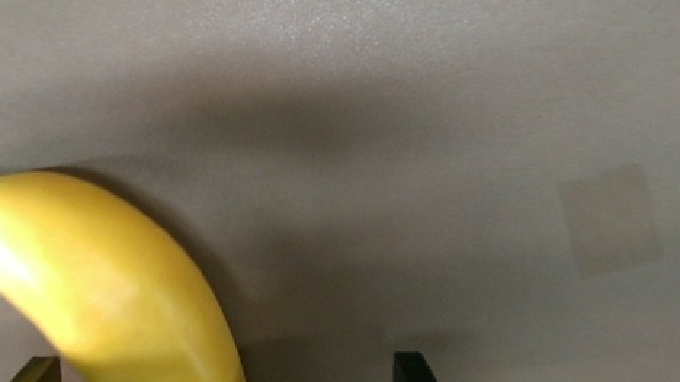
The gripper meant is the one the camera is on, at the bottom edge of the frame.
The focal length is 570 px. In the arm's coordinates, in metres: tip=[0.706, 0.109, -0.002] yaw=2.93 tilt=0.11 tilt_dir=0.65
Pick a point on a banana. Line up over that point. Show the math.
Banana: at (118, 308)
Spot straight below the gripper: (230, 367)
Offset right in the picture ≈ -0.024 m
Offset up in the picture ≈ 0.029 m
Picture right, in the arm's axes = (cos(yaw), sin(yaw)) = (cos(2.93), sin(2.93)) = (-0.978, 0.210)
Picture up, in the arm's axes = (-sin(yaw), cos(yaw)) = (-0.210, -0.978)
Move = offset right × picture right + offset up × picture up = -0.024 × (-0.978, 0.210) + 0.029 × (-0.210, -0.978) = (0.017, -0.033) m
Goal = tip + move = (0.706, 0.109) + (0.017, -0.033) = (0.723, 0.076) m
Length of the move = √(0.017² + (-0.033)²) = 0.037 m
Lined up before moving (within 0.02 m)? 0.037 ≥ 0.02, so no
